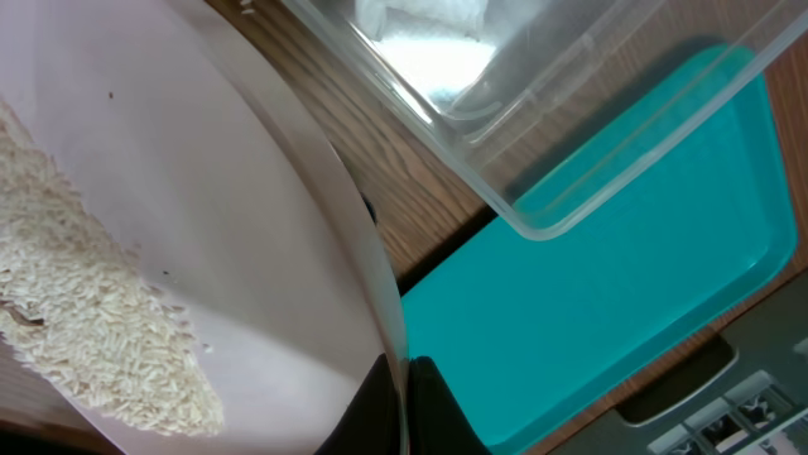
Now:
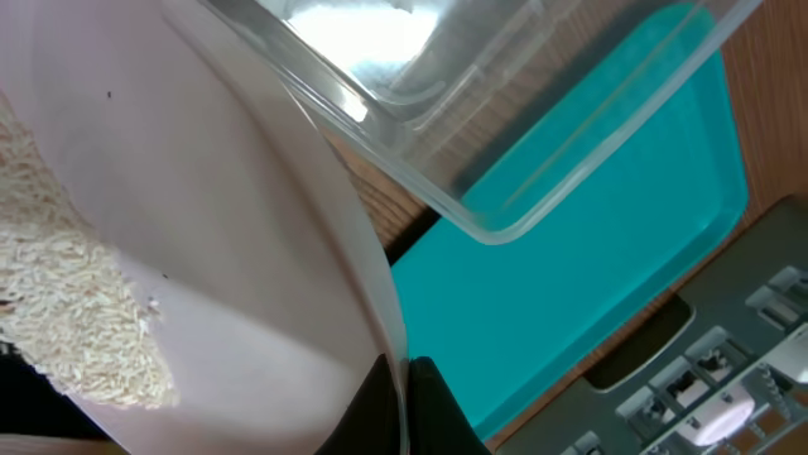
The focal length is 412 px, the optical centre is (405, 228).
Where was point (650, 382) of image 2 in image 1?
[686, 421]
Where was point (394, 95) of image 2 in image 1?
[455, 111]
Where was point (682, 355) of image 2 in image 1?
[721, 397]
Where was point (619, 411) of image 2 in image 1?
[651, 447]
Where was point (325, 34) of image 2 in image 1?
[402, 56]
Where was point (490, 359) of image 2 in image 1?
[521, 375]
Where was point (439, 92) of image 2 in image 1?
[495, 112]
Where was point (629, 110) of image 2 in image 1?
[665, 132]
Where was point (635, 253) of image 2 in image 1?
[675, 284]
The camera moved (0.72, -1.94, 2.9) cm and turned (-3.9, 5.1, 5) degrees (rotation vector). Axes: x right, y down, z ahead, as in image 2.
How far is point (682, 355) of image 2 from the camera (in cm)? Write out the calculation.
In image 1: (721, 397)
Lens distortion: small
Corrected for the turn = (721, 397) rotated by (3.9, -5.1, -5) degrees = (671, 332)
Shift in y = 332 − 355 = -23 px
Pixels from centre = 332 − 228 = 104 px
Depth = (focal length × move down − pixels from centre × move ahead) / shift = (412 × (-1.94) − 104 × 2.9) / (-23) = (-799.28 − 301.6) / (-23) = -1100.88 / (-23) = 47.9 cm
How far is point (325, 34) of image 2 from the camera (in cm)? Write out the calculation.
In image 1: (402, 56)
Lens distortion: small
Corrected for the turn = (402, 56) rotated by (3.9, -5.1, -5) degrees = (348, 23)
Shift in x = 348 − 325 = 23 px
Pixels from centre = 348 − 405 = -57 px
Depth = (focal length × move right − pixels from centre × move ahead) / shift = (412 × 0.72 − (-57) × 2.9) / 23 = (296.64 − (-165.3)) / 23 = 461.94 / 23 = 20.1 cm
